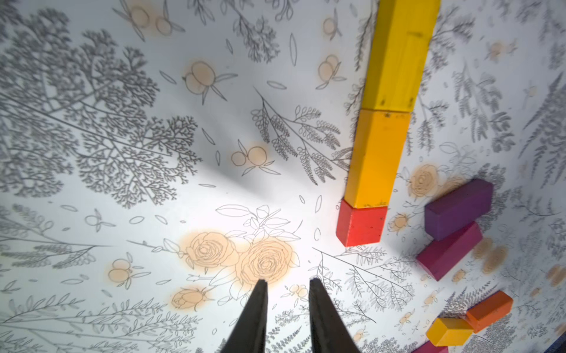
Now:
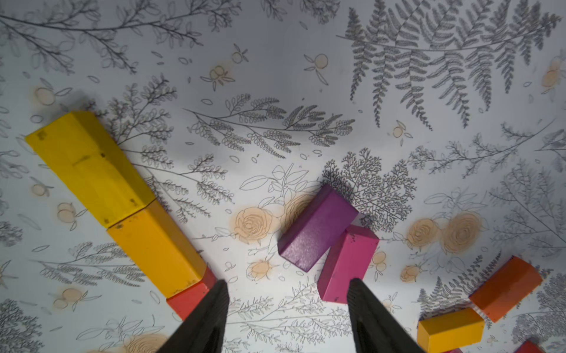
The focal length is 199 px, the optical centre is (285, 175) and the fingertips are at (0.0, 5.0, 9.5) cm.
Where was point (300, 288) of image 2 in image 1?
[406, 254]
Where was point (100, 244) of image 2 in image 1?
[324, 121]
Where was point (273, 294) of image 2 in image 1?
[389, 250]
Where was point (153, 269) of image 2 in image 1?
[371, 173]
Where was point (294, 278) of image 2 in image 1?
[409, 243]
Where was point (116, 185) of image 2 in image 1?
[414, 76]
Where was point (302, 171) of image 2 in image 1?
[473, 160]
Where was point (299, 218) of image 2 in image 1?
[447, 195]
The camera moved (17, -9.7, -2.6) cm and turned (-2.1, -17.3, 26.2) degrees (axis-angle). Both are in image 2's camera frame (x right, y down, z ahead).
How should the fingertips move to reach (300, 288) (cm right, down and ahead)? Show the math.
Match in image 1: (406, 254)
Lens distortion: small
With the camera's turn undone = (406, 254) rotated by (2.1, 17.3, -26.2) degrees = (539, 173)
Disparity in x = 539 − 300 = 239 px
Pixels from centre = 539 − 285 = 254 px
Depth = (focal length × move right − pixels from centre × move ahead) / disparity = (199 × 17 − 254 × (-2.6)) / 239 = (3383 − (-660.4)) / 239 = 4043.4 / 239 = 16.9 cm
Right of the camera ≈ 1.3 cm
Down from the camera ≈ 9.0 cm
From the fingertips = (right, down, depth) − fingertips = (1.3, 9.0, 16.9) − (0.0, 5.0, 9.5) = (1.3, 4.0, 7.4) cm
Between the fingers? no
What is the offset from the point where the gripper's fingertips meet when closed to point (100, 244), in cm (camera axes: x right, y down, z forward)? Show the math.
Match in image 1: (324, 121)
Lens distortion: small
With the camera's turn undone = (324, 121) rotated by (2.1, 17.3, -26.2) degrees = (357, 81)
Disparity in x = 357 − 100 = 257 px
Pixels from centre = 357 − 285 = 72 px
Depth = (focal length × move right − pixels from centre × move ahead) / disparity = (199 × 17 − 72 × (-2.6)) / 257 = (3383 − (-187.2)) / 257 = 3570.2 / 257 = 13.9 cm
Right of the camera ≈ -13.0 cm
Down from the camera ≈ 4.5 cm
From the fingertips = (right, down, depth) − fingertips = (-13.0, 4.5, 13.9) − (0.0, 5.0, 9.5) = (-13.0, -0.5, 4.4) cm
Between the fingers? no
